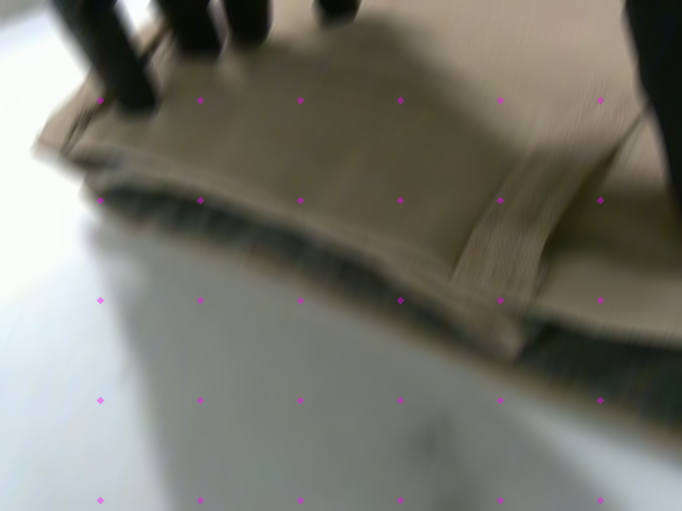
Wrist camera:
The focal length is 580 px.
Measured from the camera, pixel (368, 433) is twenty-three centimetres away.
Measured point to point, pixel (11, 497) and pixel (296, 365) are twelve centimetres apart.
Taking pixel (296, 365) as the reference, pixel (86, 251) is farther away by seven centimetres.
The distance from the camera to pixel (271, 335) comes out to twenty-seven centimetres.
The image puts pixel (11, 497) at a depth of twenty-four centimetres.
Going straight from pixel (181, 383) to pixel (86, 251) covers eleven centimetres.
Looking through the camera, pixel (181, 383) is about twenty-six centimetres away.
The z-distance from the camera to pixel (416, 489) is twenty-one centimetres.
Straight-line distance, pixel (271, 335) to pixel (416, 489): ten centimetres.
